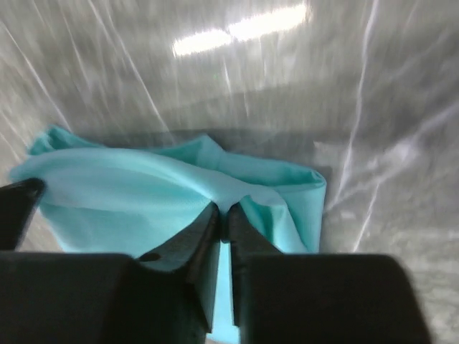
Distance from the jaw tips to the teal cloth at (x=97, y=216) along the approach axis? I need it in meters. 0.049 meters forward.
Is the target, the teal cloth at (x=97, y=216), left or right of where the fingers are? Hmm, left.
